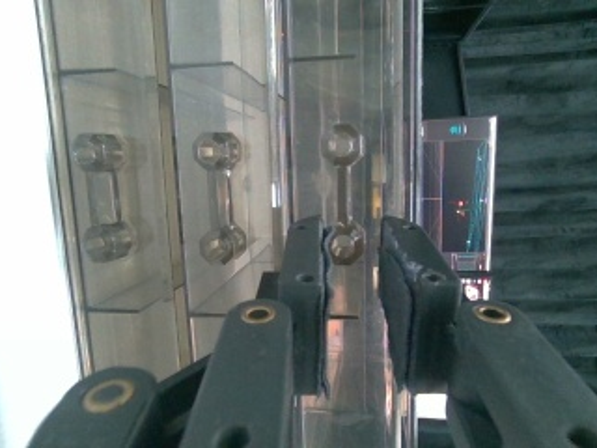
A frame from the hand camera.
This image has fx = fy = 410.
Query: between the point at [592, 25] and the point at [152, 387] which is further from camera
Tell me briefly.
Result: The point at [592, 25] lies farther out.
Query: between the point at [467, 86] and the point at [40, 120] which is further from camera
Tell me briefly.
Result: The point at [467, 86] lies farther out.
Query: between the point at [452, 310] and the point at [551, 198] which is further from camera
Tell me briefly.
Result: The point at [551, 198] lies farther out.
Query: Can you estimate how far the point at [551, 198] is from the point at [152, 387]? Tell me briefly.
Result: Around 231 cm.
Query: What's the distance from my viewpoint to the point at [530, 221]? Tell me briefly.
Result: Estimated at 199 cm.
